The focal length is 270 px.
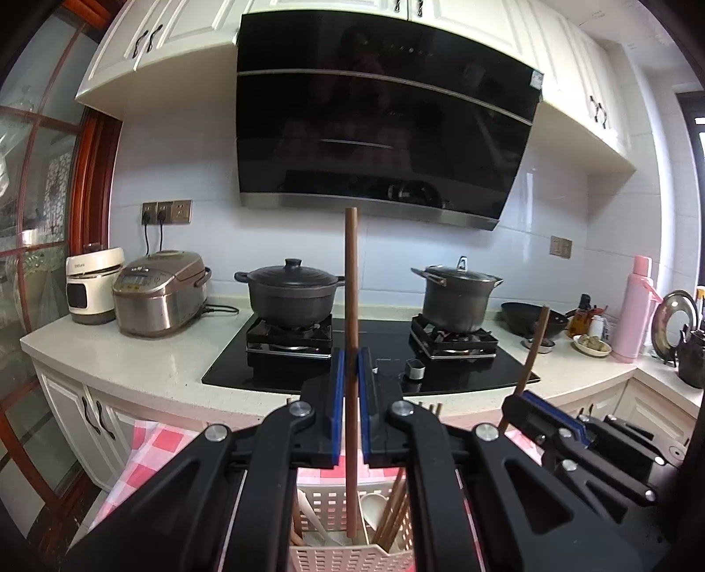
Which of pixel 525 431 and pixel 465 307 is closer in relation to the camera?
pixel 525 431

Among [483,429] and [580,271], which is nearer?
[483,429]

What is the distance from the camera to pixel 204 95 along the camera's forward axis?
2.502ft

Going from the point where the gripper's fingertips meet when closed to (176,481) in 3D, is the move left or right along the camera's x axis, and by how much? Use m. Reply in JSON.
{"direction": "left", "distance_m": 0.046}

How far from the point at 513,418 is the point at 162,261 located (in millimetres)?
840

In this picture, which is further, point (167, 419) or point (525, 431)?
point (167, 419)

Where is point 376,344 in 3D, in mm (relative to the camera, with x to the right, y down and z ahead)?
(70, 151, 741)

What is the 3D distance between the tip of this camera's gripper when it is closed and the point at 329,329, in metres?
0.572

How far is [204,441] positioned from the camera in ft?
0.202

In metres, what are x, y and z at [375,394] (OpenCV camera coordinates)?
(0.008, 0.036, 0.088)

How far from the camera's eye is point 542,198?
976mm

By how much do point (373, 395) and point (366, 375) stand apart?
12 millimetres

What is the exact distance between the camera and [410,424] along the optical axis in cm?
7.2

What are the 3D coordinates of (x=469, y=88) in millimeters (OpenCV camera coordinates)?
(334, -571, 559)

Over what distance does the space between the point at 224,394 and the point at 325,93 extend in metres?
0.756

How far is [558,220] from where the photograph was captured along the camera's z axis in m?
1.005

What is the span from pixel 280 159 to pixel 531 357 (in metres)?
0.786

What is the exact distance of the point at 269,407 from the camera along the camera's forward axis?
43.8 centimetres

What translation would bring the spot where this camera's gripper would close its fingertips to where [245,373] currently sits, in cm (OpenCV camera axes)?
(-22.3, 14.2, 39.5)

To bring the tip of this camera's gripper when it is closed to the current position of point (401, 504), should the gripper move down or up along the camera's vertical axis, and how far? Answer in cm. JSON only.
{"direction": "down", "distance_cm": 19.9}

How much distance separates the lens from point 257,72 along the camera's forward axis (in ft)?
1.712

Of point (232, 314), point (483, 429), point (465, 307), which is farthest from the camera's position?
point (232, 314)

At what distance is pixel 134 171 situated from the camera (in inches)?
31.69

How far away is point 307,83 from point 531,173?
1003mm

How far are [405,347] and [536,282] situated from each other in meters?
0.818

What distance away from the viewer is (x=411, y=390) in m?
0.523

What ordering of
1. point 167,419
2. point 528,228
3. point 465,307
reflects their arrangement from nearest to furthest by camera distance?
point 167,419 → point 465,307 → point 528,228
